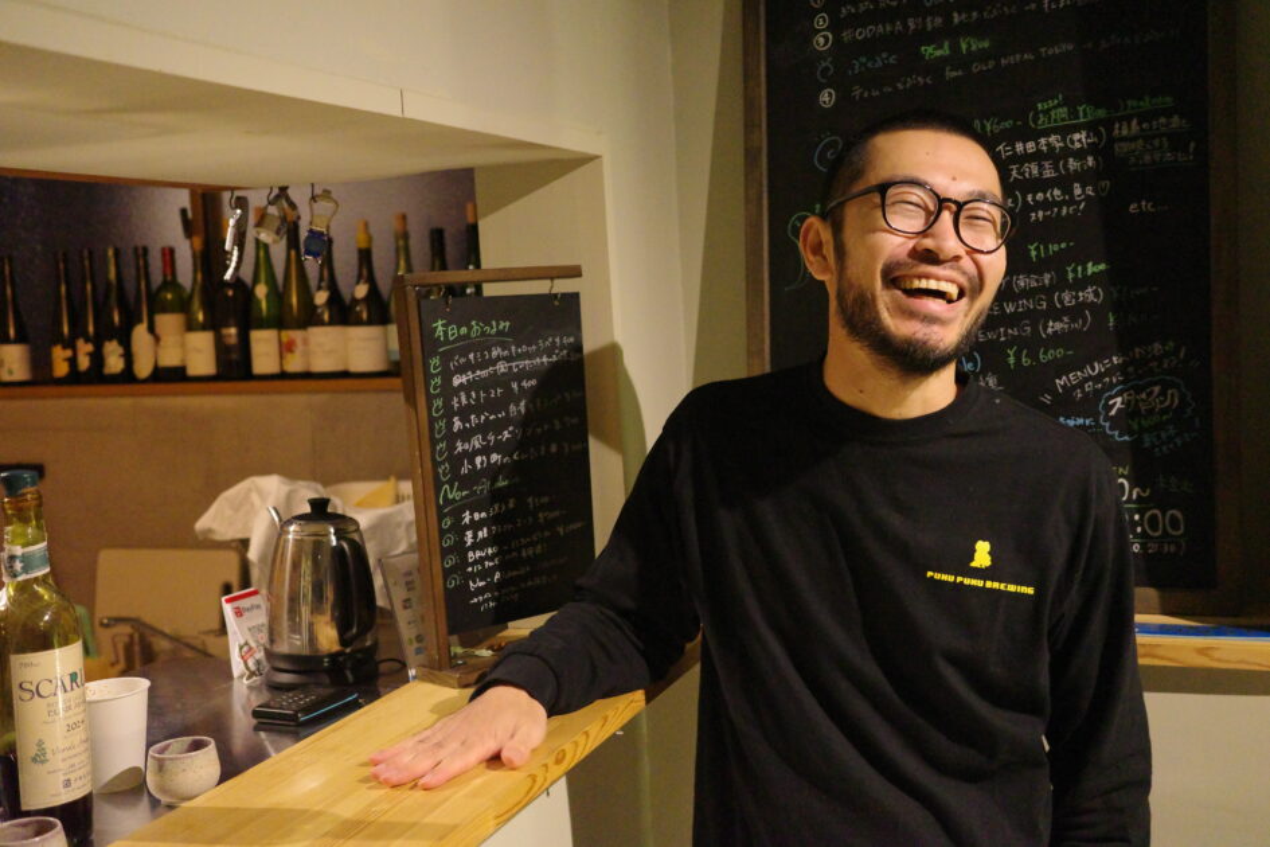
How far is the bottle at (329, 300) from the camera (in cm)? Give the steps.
Edge pixels: (329, 241), (332, 376)
Physical span ≈ 28.4 cm
Span in the image = √((332 − 329)² + (376 − 241)²) = 135 px
Focal length ≈ 1410 px
Distance from the camera = focal length × physical span ÷ span in the image = 1410 × 28.4 ÷ 135 = 296.6 cm
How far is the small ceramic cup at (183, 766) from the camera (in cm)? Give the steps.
Edge pixels: (145, 771), (221, 771)
Physical span ≈ 6.6 cm
Span in the image = 221 − 145 = 76 px
Distance from the camera = focal length × physical span ÷ span in the image = 1410 × 6.6 ÷ 76 = 122.4 cm
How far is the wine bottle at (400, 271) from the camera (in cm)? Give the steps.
Edge pixels: (405, 213), (396, 366)
Physical span ≈ 31.2 cm
Span in the image = √((405 − 396)² + (366 − 213)²) = 153 px
Distance from the camera = focal length × physical span ÷ span in the image = 1410 × 31.2 ÷ 153 = 287.5 cm
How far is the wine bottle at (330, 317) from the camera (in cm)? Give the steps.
Edge pixels: (330, 241), (332, 376)
Physical span ≈ 28.4 cm
Span in the image = √((332 − 330)² + (376 − 241)²) = 135 px
Distance from the camera = focal length × physical span ÷ span in the image = 1410 × 28.4 ÷ 135 = 296.6 cm
